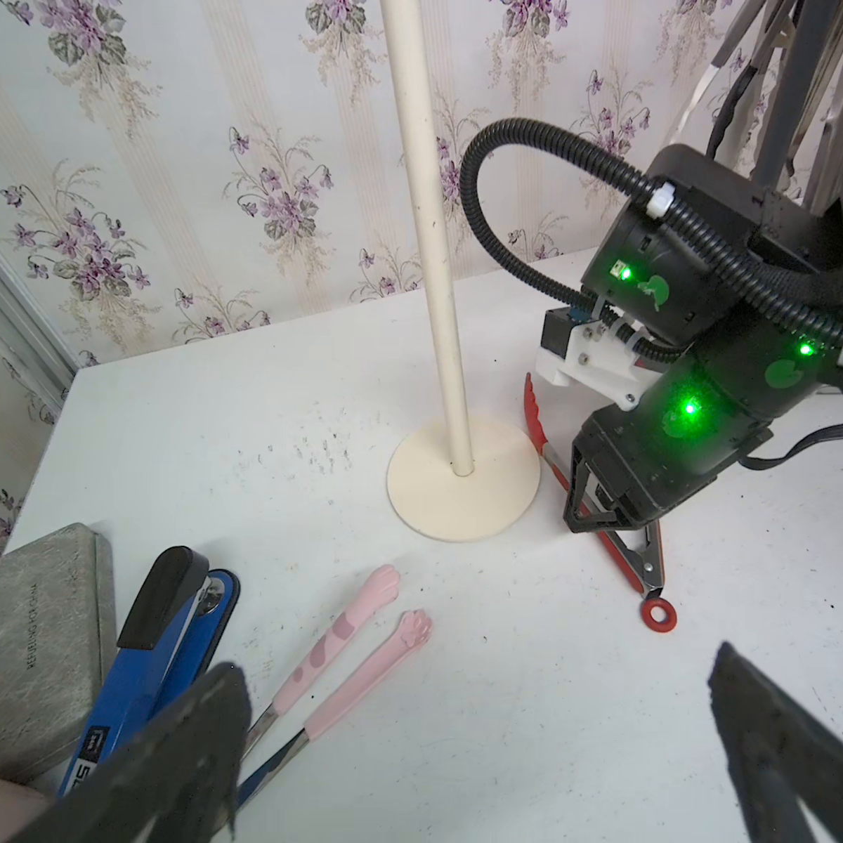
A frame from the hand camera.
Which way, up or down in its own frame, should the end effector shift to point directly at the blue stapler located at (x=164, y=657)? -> down
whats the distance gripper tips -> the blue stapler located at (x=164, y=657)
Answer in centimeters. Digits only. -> 30.5
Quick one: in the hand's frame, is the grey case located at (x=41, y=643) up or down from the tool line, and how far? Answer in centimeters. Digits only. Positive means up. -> -18.1
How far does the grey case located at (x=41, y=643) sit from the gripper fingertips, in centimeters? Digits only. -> 37.7
